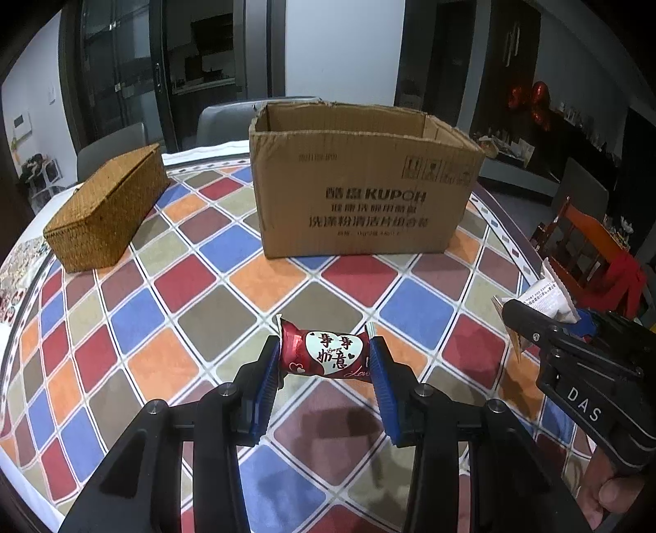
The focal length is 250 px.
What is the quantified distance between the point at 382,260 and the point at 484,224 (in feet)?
0.738

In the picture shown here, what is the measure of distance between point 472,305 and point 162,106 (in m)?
1.718

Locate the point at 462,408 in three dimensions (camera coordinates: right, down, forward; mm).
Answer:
(45, 42, 65)

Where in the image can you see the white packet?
(552, 301)

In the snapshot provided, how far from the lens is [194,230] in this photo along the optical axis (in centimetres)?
32.2

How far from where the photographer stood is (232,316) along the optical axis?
237 mm

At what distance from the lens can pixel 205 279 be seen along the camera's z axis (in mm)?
266

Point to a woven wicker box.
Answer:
(108, 209)

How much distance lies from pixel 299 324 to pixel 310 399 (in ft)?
0.239

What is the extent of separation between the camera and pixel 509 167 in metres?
1.699

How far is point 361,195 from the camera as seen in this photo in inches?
8.99

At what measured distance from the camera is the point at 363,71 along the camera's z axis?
3.139ft

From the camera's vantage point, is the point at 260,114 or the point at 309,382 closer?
the point at 309,382

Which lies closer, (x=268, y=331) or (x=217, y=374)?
(x=217, y=374)

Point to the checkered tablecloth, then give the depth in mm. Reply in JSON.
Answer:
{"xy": [197, 283], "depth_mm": 261}

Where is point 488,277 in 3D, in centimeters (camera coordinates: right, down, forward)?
(21.6, -0.2, 28.3)

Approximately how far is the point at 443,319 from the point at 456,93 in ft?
9.544

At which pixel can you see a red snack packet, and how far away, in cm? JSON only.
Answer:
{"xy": [328, 355], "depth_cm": 10.4}

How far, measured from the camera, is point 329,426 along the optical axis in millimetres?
174

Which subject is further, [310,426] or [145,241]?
[145,241]

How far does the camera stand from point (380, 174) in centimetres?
21.0

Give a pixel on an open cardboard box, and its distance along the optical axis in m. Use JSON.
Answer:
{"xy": [360, 188], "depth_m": 0.221}
